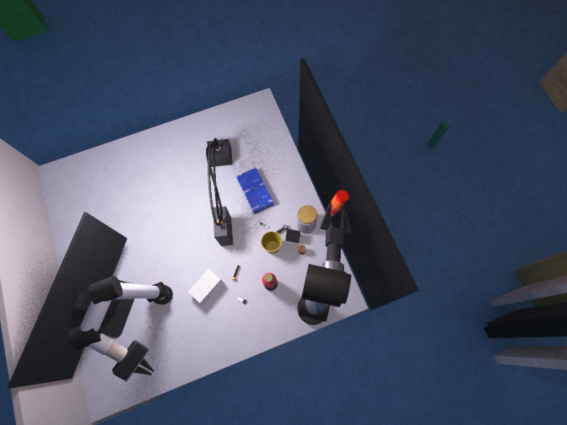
Operator: What depth would a depth sensor at the camera report for the bottle at (270, 282)? Roughly is fine.
Robot: 5 feet.
Operator: Say which is nearer to the lens: the surface at (61, 287) or the block at (293, 235).
Robot: The surface at (61, 287).
Operator: The surface at (93, 326) vs the box at (205, 287), which is nearer the lens?
Robot: The surface at (93, 326).
Operator: How far off is the box at (205, 287) from the bottle at (270, 282)? Roughly is fine.
Robot: 1 foot.
